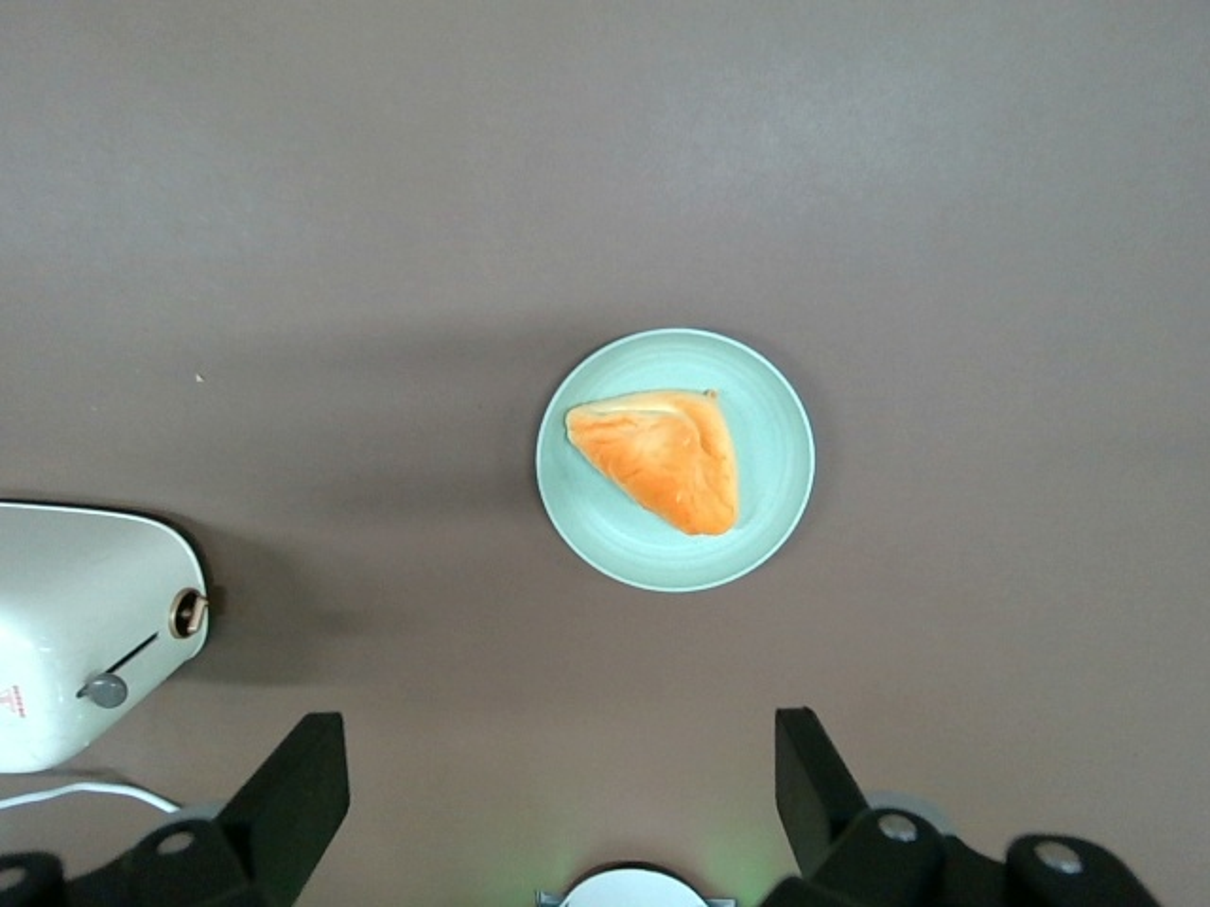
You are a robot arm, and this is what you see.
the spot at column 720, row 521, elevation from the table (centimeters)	2.4
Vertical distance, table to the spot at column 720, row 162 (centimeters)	0.0
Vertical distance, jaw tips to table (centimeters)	39.2
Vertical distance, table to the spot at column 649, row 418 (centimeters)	3.1
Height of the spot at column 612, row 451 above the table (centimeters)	3.9
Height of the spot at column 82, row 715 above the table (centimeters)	14.2
